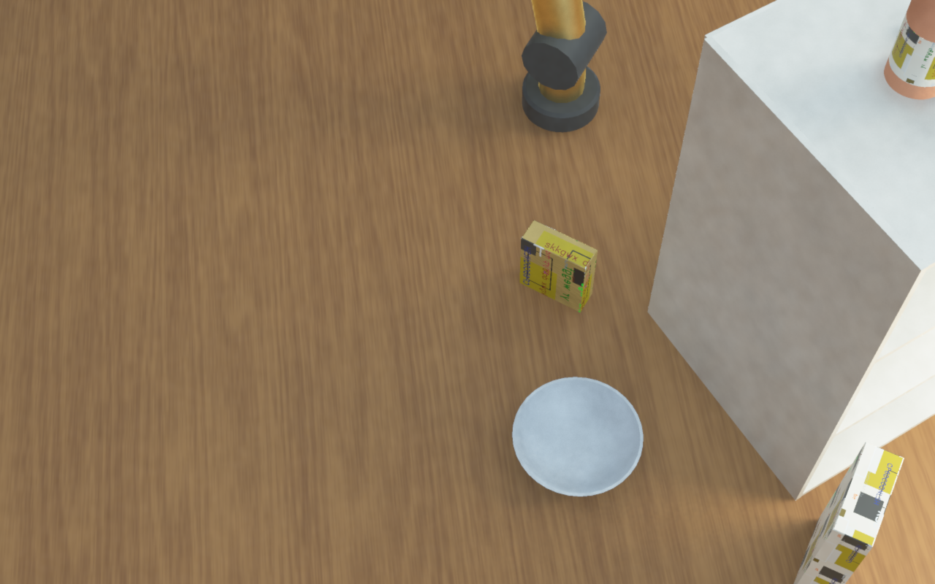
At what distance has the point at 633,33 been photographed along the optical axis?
160.8cm

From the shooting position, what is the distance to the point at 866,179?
942 mm

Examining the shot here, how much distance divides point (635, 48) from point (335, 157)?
16.19 inches

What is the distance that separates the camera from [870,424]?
130.9cm

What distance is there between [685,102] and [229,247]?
23.01 inches

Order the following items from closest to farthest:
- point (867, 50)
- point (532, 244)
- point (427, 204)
point (867, 50)
point (532, 244)
point (427, 204)

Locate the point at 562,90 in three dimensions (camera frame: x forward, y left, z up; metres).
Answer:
(1.485, -0.113, 0.240)

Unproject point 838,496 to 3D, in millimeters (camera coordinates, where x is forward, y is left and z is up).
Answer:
(1138, -338, -186)

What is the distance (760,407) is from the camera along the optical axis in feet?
4.08

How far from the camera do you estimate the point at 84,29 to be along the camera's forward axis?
1.63 meters

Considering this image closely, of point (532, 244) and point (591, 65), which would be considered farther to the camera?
point (591, 65)

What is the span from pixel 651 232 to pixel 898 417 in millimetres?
341

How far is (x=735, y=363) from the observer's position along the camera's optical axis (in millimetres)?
1250

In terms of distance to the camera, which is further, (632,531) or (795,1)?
(632,531)

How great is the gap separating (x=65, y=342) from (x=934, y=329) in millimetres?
915

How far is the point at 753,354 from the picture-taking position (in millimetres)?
1204

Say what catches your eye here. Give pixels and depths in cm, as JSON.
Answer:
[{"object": "box", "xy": [851, 518], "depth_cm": 106.5}]

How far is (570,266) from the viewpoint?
1.33 metres
